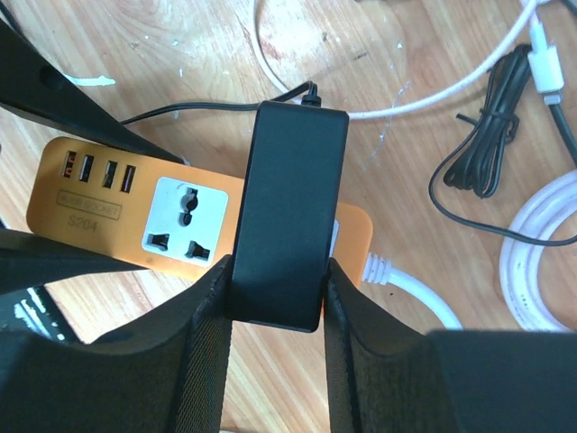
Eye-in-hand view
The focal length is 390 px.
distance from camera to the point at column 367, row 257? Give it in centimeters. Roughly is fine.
Around 16 cm

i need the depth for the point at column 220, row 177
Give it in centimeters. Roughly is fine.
Around 17 cm

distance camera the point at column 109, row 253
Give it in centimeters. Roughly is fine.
Around 18 cm

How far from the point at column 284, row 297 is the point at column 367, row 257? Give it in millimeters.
Around 68 mm

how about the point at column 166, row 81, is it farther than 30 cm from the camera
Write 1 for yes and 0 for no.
0

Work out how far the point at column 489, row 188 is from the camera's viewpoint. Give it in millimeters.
Around 161 mm

